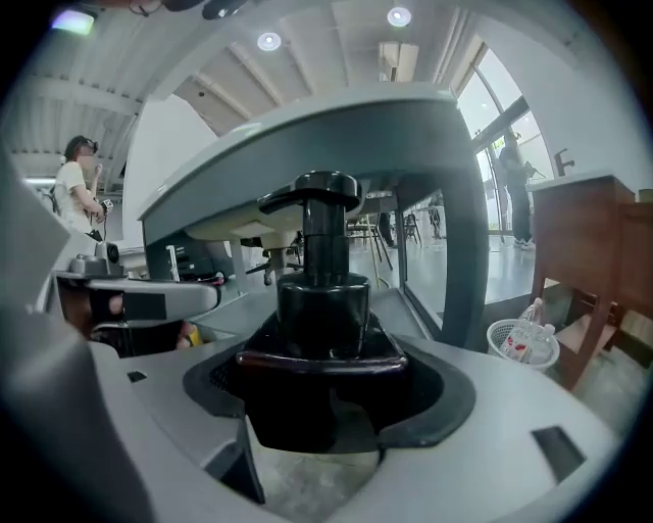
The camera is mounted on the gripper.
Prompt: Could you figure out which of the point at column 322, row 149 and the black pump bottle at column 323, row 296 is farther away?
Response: The point at column 322, row 149

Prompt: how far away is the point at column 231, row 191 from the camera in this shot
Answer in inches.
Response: 6.7 in

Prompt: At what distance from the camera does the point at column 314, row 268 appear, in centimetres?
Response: 8.6 cm

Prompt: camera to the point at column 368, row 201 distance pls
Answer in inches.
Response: 18.5 in

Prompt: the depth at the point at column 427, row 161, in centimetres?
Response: 11.6 cm

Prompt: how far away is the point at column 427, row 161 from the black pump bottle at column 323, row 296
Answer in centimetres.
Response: 15.3 cm

